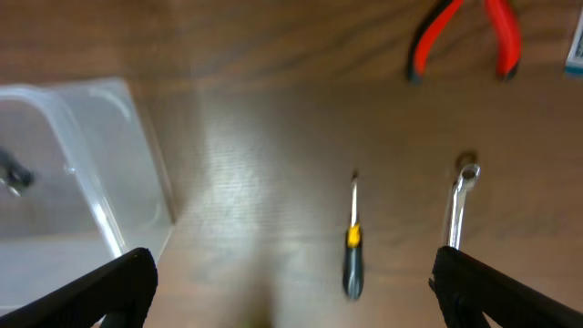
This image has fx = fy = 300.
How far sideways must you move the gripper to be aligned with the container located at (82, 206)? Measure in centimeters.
left by 22.1 centimeters
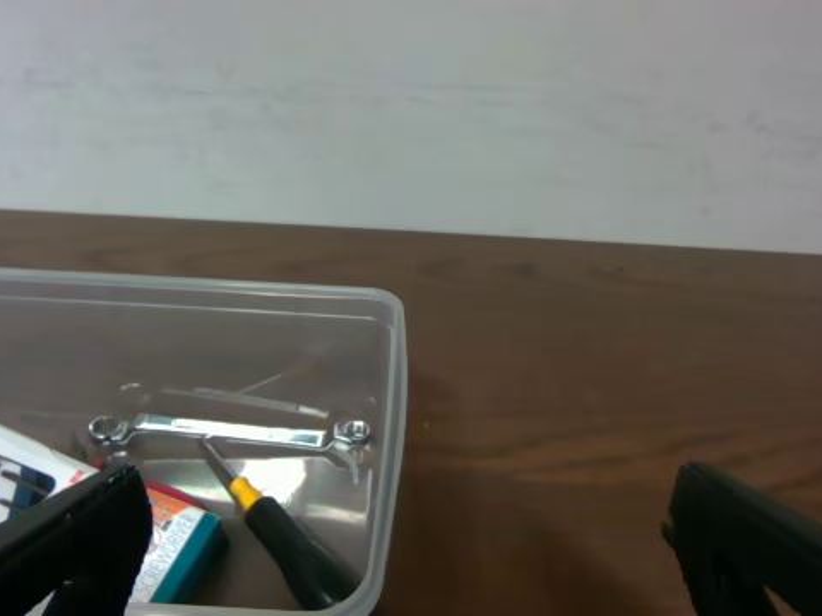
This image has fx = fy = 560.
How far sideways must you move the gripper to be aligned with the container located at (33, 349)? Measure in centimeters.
left by 21.6 centimeters
